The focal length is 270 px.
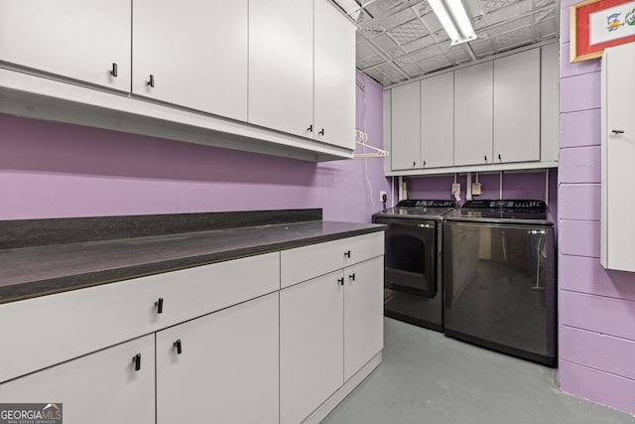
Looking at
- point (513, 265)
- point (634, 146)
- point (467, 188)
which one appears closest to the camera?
point (634, 146)

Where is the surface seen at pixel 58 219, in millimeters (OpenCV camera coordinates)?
(-1020, 31, 1058)

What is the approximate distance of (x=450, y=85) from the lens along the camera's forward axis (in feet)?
8.76

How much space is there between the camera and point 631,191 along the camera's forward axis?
4.32 ft

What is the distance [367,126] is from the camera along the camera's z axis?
2.85 meters

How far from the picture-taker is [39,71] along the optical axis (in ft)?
2.67

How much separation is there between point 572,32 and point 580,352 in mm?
1833

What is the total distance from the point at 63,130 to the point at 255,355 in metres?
1.18

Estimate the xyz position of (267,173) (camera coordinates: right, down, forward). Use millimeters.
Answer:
(-343, -265, 1845)

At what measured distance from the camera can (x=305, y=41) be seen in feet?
5.28

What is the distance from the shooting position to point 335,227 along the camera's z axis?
5.57ft

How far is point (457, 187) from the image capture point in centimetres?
286

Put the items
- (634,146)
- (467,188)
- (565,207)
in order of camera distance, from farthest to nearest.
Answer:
(467,188) → (565,207) → (634,146)

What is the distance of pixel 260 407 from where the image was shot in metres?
1.08

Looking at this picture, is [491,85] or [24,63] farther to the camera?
[491,85]

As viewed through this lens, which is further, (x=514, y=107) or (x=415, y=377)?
(x=514, y=107)

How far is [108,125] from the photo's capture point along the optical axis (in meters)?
1.15

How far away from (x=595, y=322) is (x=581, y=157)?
3.07 feet

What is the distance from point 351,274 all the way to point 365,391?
720 mm

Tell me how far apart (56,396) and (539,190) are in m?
3.33

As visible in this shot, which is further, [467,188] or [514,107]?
[467,188]

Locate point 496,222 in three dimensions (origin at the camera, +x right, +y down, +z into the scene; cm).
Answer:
(135, 8, 203)

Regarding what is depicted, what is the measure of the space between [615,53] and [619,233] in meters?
0.91
